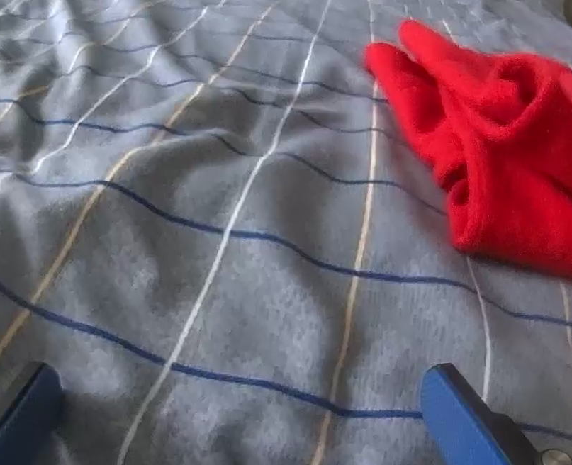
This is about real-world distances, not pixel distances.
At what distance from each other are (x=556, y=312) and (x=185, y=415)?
5.61 inches

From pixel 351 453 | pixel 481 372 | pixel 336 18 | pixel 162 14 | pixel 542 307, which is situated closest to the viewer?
pixel 351 453

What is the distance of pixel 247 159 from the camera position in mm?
169

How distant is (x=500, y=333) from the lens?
13.4 centimetres

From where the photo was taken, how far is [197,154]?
16.6cm

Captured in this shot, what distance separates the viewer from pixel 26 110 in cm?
18.3

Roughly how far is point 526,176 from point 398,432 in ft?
0.458

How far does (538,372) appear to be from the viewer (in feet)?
0.410

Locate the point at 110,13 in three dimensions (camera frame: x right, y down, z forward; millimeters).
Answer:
(-136, -177, 301)

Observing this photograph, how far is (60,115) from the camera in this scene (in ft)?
0.609

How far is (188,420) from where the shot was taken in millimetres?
94

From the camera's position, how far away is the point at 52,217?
131 millimetres

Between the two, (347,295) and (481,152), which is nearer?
(347,295)

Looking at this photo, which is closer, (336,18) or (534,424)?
(534,424)

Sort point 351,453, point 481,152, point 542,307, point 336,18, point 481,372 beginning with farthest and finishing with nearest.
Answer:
point 336,18
point 481,152
point 542,307
point 481,372
point 351,453

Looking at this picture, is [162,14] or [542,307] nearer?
[542,307]

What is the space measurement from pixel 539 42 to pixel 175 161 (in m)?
0.662

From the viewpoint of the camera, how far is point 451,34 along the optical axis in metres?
0.417

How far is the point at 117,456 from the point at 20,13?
37.6 centimetres

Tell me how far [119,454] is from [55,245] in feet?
0.228

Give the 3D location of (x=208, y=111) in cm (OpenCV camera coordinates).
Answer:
(-3.5, -5.6, 19.6)

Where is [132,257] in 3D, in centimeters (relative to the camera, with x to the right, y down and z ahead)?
(-4.5, 0.7, 12.5)

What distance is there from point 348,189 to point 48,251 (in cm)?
11.4
